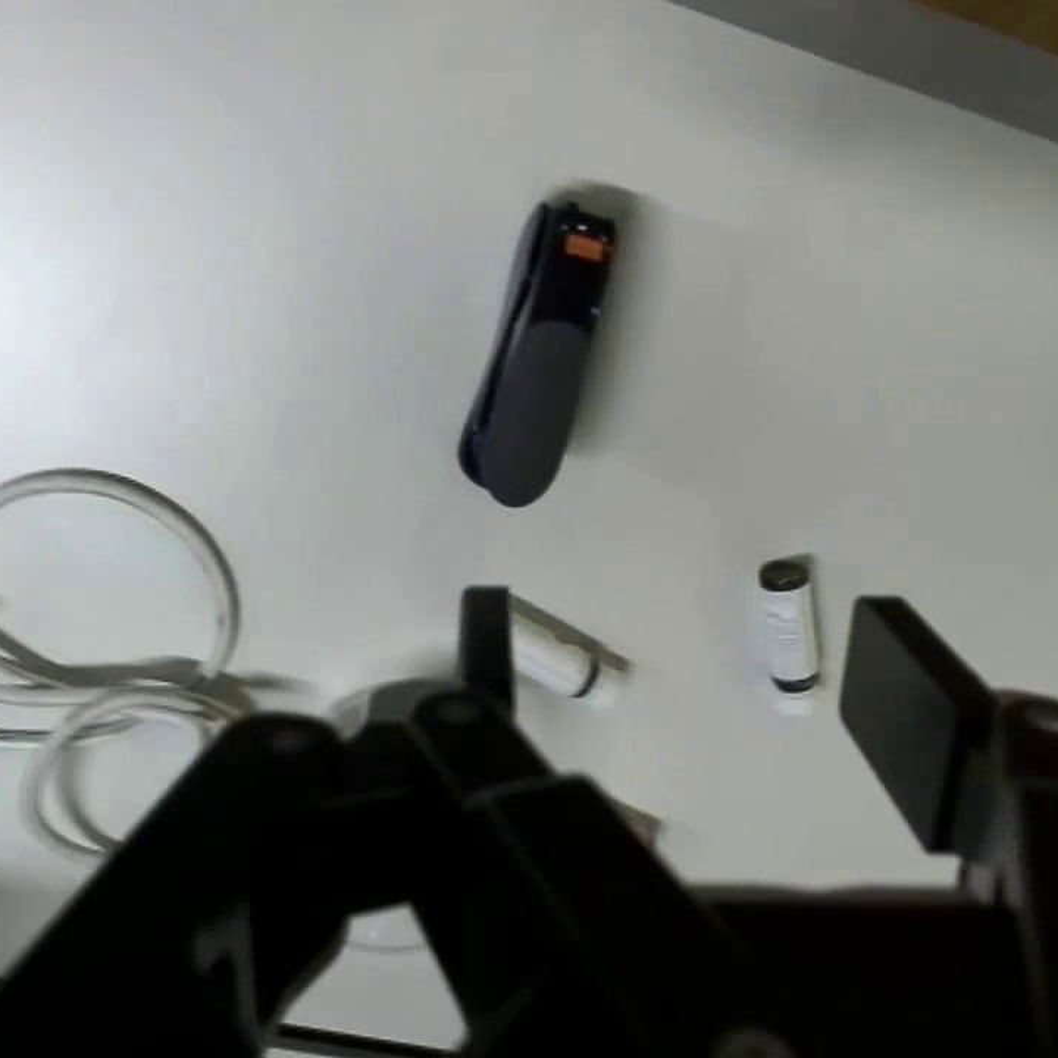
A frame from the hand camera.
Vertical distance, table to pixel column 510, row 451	5.5 centimetres
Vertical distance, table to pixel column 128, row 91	0.0 centimetres
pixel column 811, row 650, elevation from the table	1.5 centimetres
